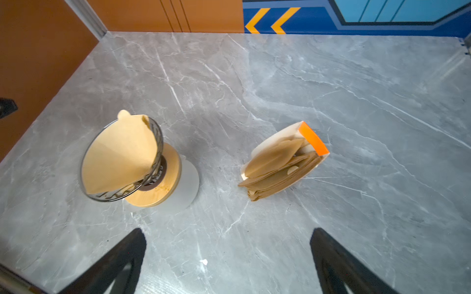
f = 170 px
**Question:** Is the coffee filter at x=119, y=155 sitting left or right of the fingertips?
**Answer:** Left, no doubt.

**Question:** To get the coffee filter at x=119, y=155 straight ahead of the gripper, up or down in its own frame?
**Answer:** Go down.

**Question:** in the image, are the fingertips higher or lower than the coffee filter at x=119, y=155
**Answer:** In the image, the fingertips appear lower than the coffee filter at x=119, y=155.

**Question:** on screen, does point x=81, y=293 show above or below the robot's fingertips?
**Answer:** In the picture, point x=81, y=293 is below the robot's fingertips.

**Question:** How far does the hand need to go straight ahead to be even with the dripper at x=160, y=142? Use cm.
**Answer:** 12.1 cm in the pointing direction.

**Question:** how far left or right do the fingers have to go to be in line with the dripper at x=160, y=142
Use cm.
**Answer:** 8.3 cm to the left or so.

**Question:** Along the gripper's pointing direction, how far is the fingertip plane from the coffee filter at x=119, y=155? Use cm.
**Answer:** 14.6 cm more.

